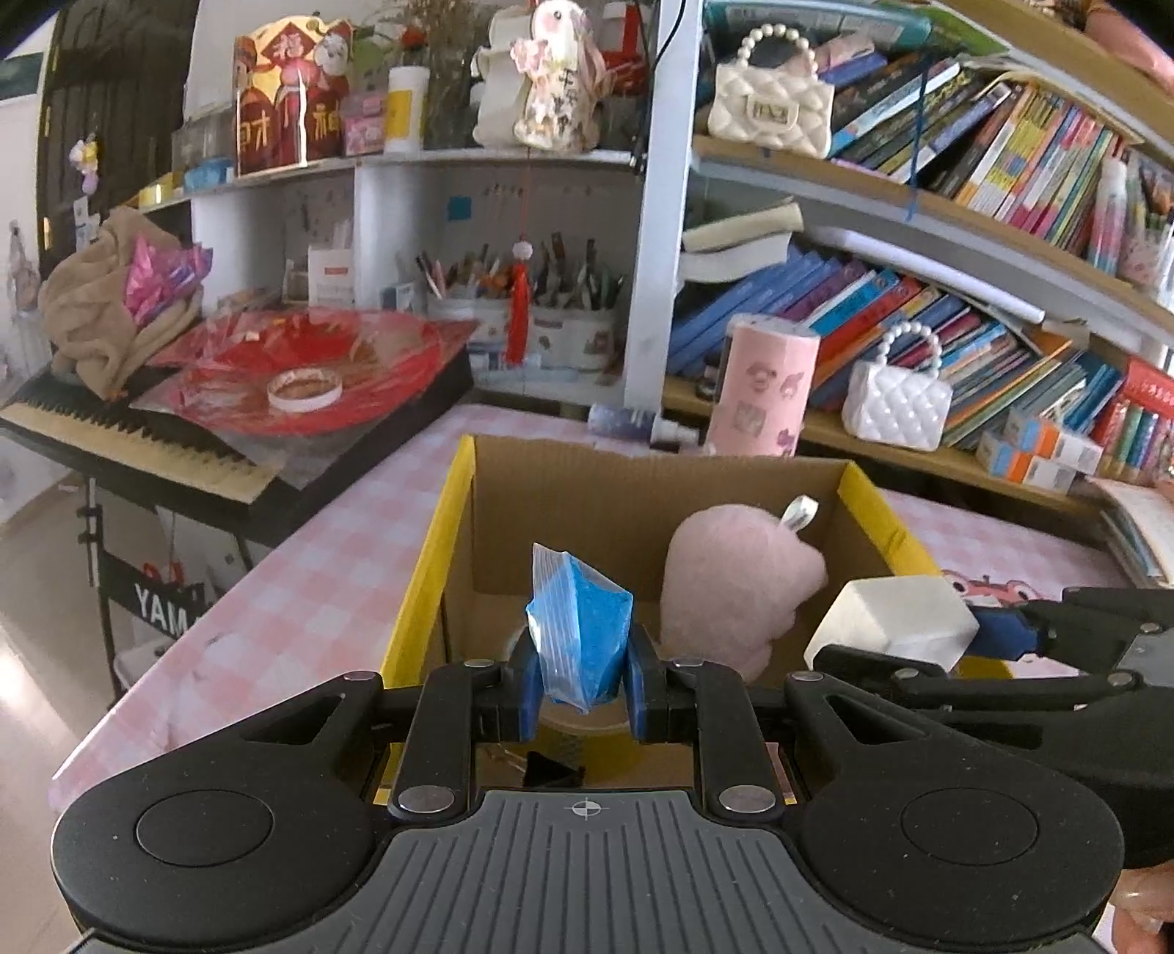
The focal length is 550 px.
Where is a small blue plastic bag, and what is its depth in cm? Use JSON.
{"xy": [580, 632], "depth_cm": 12.3}
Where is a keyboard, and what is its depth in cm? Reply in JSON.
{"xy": [147, 441], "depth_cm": 47.5}
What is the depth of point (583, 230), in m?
0.758
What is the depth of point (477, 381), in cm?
68.7
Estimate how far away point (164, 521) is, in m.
0.977
